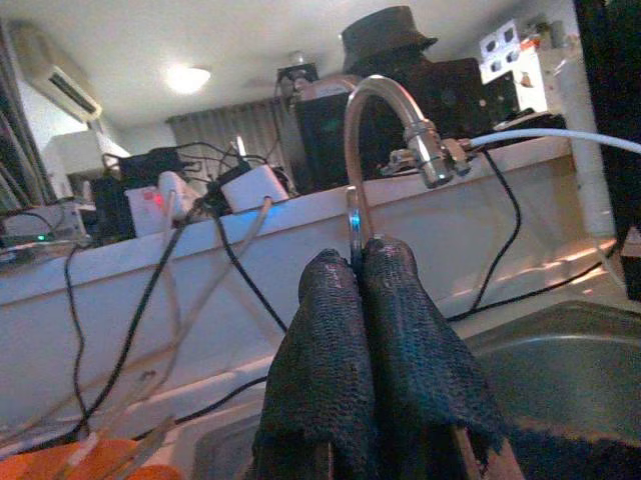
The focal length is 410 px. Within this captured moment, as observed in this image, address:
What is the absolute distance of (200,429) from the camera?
47.1 centimetres

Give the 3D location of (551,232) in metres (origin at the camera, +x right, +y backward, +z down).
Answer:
(0.364, -0.639, -0.016)

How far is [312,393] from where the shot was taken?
0.058 meters

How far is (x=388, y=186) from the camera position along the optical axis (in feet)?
1.770

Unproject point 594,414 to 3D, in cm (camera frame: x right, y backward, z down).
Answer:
(31.9, -47.0, 20.2)

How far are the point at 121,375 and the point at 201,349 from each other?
94 mm

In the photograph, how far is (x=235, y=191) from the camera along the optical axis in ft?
1.577

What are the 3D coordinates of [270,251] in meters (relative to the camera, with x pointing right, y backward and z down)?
(-0.067, -0.525, 0.012)

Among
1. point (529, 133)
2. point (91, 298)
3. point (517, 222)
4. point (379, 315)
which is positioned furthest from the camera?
point (517, 222)

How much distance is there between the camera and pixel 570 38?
52.5cm

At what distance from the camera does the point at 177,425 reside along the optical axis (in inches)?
19.27

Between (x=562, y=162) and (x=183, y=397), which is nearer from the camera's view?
(x=183, y=397)

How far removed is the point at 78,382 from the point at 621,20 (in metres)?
0.734

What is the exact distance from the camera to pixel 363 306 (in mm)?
83

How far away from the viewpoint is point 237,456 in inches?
16.27

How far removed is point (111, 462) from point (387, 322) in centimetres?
39.7

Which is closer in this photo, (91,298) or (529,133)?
(529,133)

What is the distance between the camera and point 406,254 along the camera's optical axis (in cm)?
9.2

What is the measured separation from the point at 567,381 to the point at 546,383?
0.023 m

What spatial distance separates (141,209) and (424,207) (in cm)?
38.3

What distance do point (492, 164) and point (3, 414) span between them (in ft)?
2.191

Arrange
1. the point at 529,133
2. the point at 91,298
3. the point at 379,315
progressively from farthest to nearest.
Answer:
1. the point at 91,298
2. the point at 529,133
3. the point at 379,315

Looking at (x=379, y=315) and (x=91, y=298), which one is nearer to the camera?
(x=379, y=315)
